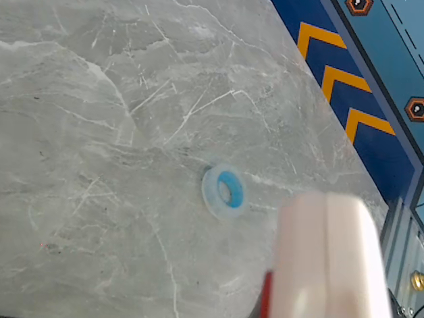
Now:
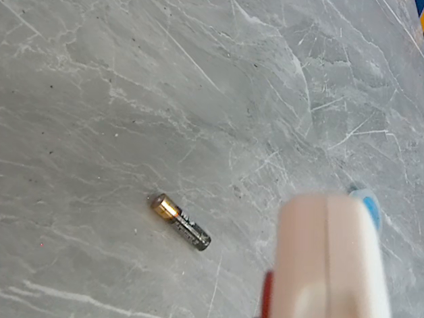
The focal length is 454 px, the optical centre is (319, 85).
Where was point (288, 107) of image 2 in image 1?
[97, 124]
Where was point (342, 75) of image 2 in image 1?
[161, 56]
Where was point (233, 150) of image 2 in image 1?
[33, 208]
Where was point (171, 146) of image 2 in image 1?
out of view
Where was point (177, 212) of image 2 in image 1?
out of view
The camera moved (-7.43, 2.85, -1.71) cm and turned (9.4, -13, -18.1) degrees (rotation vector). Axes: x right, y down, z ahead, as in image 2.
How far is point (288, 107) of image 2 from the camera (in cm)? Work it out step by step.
In image 1: (97, 124)
Lens distortion: small
Without the rotation = (97, 124) rotated by (-9.4, 13, 18.1) degrees = (198, 142)
Shift in x = 198 - 288 = -90 px
Pixels from centre = 198 - 319 = -121 px
Depth = (focal length · move right - pixels from centre · move ahead) / shift = (454 · (-7.43) - (-121) · (-1.71)) / (-90) = (-3373.22 - 206.91) / (-90) = -3580.13 / (-90) = 39.8 cm
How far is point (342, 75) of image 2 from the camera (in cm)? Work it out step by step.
In image 1: (161, 56)
Lens distortion: small
Without the rotation = (161, 56) rotated by (-9.4, 13, 18.1) degrees = (273, 100)
Shift in x = 273 - 342 = -69 px
Pixels from centre = 273 - 319 = -46 px
Depth = (focal length · move right - pixels from centre · move ahead) / shift = (454 · (-7.43) - (-46) · (-1.71)) / (-69) = (-3373.22 - 78.66) / (-69) = -3451.88 / (-69) = 50.0 cm
